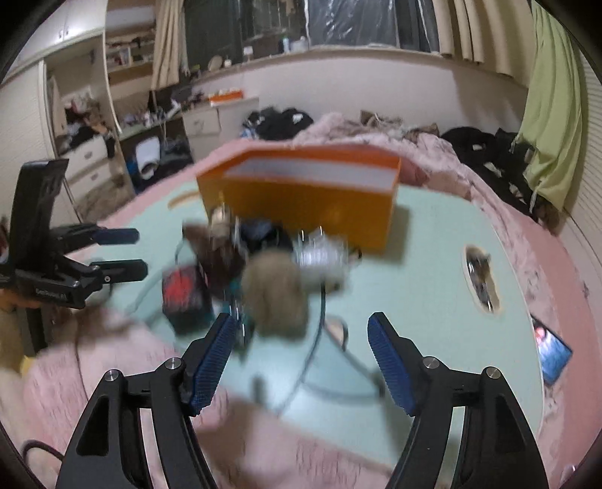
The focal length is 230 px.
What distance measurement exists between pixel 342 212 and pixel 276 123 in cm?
132.9

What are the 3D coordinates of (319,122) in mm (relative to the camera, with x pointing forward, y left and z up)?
(1140, -100, 740)

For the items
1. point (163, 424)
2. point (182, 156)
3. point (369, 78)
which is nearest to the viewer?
point (163, 424)

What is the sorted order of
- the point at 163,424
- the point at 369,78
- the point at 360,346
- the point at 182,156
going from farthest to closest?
the point at 182,156
the point at 369,78
the point at 360,346
the point at 163,424

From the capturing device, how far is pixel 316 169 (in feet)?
1.014

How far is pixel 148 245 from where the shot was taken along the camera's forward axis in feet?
0.927

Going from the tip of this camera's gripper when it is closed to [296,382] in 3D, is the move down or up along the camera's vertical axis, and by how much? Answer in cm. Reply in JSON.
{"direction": "down", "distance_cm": 4.7}

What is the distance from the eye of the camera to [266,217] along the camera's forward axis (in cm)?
25.5

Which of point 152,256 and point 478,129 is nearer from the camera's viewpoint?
point 152,256

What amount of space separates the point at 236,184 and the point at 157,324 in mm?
169

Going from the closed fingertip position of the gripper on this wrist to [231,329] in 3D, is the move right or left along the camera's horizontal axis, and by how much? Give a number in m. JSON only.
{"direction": "left", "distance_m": 0.033}

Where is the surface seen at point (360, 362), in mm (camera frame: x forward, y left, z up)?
(142, -40, -74)

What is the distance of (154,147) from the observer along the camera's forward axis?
57.98 inches

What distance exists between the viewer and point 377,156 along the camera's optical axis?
280mm

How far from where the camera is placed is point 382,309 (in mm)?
175

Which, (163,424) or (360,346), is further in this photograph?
(360,346)

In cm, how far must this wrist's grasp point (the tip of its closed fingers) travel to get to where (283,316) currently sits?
2.9

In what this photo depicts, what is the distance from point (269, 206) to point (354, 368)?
180 mm

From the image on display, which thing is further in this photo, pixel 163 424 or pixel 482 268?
pixel 482 268

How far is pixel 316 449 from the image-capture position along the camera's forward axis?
0.092 m

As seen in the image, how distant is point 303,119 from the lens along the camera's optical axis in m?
1.241

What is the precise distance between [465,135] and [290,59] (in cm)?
116.6

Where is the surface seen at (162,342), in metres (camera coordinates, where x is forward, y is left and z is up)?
(0.142, 0.105, -0.066)

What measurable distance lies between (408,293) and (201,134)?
1.663m

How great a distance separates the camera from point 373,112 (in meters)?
1.121

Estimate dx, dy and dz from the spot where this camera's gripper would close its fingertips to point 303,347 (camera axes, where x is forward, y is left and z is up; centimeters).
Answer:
(2.6, 0.0, -3.0)

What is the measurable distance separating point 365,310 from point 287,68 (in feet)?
5.301
